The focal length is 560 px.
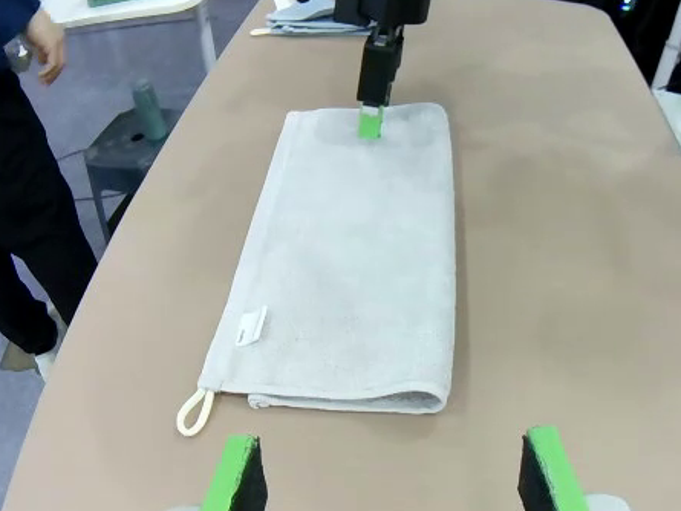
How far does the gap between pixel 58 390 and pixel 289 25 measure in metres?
0.60

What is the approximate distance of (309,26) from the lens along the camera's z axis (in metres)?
0.77

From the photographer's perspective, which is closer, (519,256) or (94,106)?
(519,256)

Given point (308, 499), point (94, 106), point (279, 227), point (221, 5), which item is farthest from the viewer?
point (221, 5)

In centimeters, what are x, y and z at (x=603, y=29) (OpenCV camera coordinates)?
(42.3, -38.3, 79.5)

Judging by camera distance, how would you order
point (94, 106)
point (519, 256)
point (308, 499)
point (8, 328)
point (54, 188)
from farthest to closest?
point (94, 106) → point (8, 328) → point (54, 188) → point (519, 256) → point (308, 499)

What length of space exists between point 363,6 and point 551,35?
0.41 metres

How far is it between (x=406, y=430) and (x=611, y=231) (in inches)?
11.18

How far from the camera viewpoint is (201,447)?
0.37 meters

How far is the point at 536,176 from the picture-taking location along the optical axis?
1.773 feet

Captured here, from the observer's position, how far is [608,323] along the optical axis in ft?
1.37

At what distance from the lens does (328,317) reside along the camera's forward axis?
0.43 meters

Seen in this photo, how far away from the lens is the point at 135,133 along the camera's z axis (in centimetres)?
143.1

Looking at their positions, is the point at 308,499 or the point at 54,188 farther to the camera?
the point at 54,188

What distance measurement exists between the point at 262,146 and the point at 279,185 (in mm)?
75

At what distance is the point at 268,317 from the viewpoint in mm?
438

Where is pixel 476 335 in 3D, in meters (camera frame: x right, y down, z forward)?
(0.105, 0.062, 0.418)

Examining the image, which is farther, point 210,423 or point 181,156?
point 181,156

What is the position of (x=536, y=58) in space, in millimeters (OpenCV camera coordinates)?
(267, -281, 714)

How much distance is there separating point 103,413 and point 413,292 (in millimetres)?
265

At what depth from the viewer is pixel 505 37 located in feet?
2.48

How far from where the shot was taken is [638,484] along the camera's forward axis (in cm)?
32.4

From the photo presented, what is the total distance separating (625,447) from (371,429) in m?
0.18
